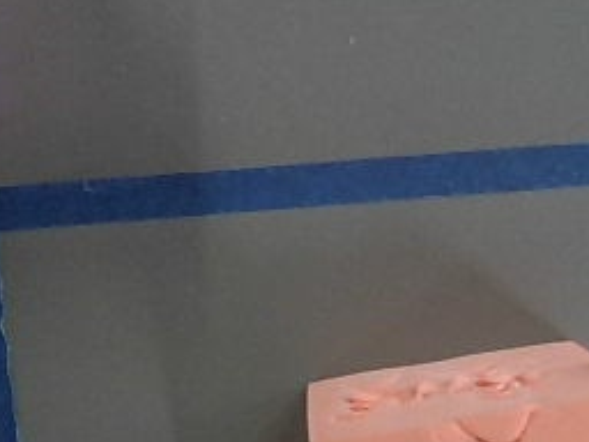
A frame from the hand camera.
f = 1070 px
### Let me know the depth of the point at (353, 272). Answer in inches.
9.5 inches

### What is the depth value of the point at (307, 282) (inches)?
9.5 inches

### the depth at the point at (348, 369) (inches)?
9.5 inches

